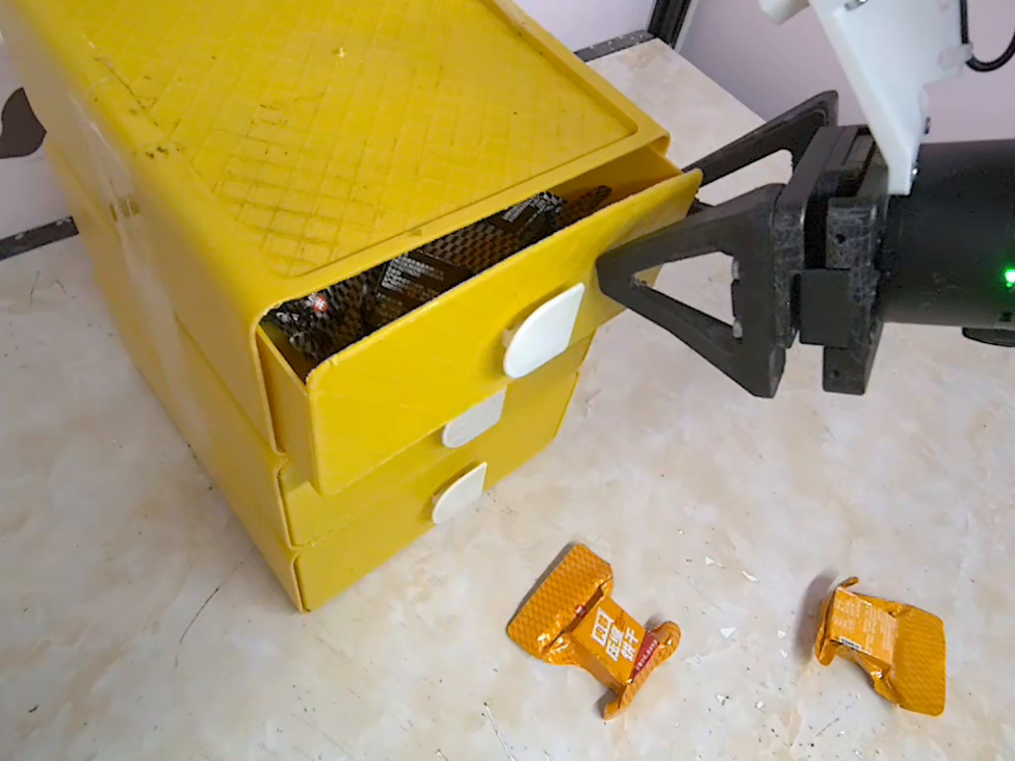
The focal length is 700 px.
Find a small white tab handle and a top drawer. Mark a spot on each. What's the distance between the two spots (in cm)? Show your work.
Small white tab handle: at (543, 336), depth ≈ 27.2 cm
Top drawer: at (300, 98), depth ≈ 25.3 cm
Gap across the image ≈ 11.8 cm
Depth gap = 27.2 − 25.3 = 1.9 cm
Total distance = √(gap across the image² + depth gap²) = √(11.8² + 1.9²) = 12.0 cm
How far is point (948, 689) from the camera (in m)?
0.44
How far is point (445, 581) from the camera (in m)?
0.40
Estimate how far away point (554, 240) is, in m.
0.25
